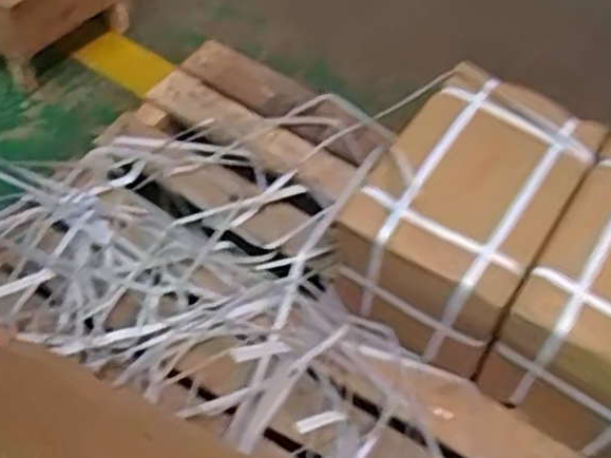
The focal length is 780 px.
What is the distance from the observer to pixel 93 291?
3.210ft

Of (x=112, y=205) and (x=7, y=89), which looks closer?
(x=112, y=205)

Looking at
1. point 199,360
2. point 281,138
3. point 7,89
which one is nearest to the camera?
point 199,360

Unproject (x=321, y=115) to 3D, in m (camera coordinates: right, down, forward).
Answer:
(0.025, -0.177, 1.223)

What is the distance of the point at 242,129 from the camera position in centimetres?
118.6

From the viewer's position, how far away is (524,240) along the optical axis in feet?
3.376

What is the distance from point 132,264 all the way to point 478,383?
1.544ft

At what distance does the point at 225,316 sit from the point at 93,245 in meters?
0.211

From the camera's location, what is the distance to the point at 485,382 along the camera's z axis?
97.2 cm

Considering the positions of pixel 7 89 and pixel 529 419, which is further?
pixel 7 89

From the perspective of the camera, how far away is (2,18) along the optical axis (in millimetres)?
1222

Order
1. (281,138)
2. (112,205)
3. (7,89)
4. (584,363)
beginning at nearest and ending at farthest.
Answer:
(584,363), (112,205), (281,138), (7,89)

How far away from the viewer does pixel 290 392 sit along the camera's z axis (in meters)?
0.939

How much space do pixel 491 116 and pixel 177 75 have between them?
522mm

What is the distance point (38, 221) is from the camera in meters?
1.050

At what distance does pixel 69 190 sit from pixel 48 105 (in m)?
0.290

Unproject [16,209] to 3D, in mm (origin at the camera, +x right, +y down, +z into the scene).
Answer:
(-392, -26, 1057)

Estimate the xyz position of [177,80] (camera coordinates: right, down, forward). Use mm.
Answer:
(-205, -237, 1251)

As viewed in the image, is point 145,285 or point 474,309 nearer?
point 474,309

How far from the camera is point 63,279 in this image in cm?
97.9

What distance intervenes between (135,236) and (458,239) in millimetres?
430

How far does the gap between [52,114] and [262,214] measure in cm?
44.8

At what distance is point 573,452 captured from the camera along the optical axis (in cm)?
93.7
